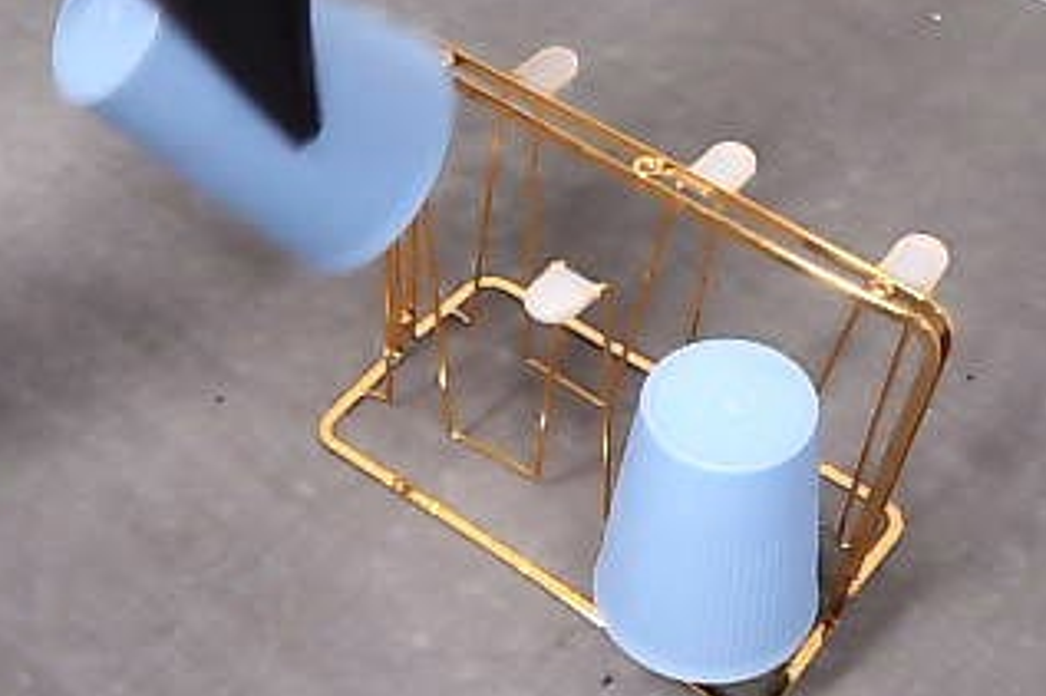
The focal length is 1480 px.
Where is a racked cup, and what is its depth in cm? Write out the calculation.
Location: (711, 519)
Opposite edges: (612, 512), (819, 512)
Span in the image = 819 - 612 = 207 px
Physical span ≈ 6.7 cm
Distance from the camera = focal length × physical span / span in the image = 1480 × 6.7 / 207 = 47.9 cm
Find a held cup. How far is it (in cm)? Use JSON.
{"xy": [341, 169], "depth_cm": 47.4}
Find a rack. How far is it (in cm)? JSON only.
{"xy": [440, 466], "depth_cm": 63.2}
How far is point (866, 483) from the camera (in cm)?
63.5
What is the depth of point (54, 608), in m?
0.583
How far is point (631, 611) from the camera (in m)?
0.518
